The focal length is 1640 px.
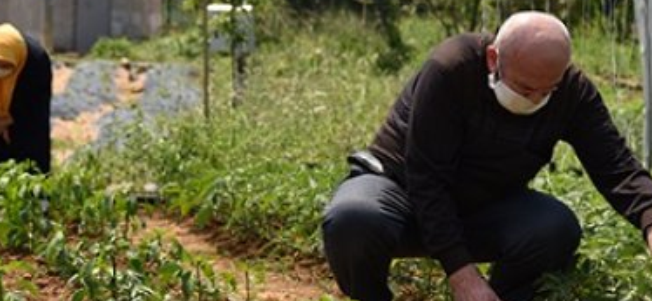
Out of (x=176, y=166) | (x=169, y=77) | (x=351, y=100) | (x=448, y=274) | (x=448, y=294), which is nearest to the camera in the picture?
(x=448, y=274)

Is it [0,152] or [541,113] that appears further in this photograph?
[0,152]

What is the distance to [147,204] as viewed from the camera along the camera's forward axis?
8.87 m

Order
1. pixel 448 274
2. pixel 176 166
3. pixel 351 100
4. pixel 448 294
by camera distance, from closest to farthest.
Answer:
pixel 448 274
pixel 448 294
pixel 176 166
pixel 351 100

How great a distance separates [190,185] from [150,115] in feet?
21.2

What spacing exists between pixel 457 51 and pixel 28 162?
278 centimetres

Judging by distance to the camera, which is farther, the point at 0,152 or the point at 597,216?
the point at 0,152

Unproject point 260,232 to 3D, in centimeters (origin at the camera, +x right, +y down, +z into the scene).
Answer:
(-30, 38, 754)

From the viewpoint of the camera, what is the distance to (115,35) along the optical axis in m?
25.4

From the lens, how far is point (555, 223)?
16.5ft

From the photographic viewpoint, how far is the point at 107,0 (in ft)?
83.6

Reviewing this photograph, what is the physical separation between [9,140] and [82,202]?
4.91 feet

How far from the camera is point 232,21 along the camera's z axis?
12305 mm

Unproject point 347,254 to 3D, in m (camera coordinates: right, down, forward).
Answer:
(0.07, 0.32, 4.97)

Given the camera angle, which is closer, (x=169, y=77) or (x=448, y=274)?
(x=448, y=274)

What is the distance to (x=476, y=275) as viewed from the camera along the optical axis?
187 inches

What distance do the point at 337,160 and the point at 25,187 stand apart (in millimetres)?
3770

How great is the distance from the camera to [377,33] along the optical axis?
2091 centimetres

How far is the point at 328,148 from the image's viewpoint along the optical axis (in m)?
10.4

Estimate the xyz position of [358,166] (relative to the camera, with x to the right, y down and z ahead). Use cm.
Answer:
(11, 5, 536)

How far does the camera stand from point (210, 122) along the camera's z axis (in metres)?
10.5

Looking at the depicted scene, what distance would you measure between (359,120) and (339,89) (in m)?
1.49

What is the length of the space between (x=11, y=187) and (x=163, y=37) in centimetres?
1826
